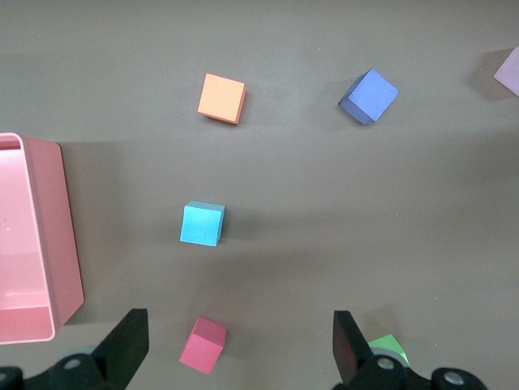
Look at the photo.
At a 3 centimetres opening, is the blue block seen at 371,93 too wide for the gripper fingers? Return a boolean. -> True
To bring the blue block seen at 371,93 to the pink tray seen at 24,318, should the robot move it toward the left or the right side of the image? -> Left.
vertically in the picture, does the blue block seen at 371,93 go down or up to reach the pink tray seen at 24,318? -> Down.
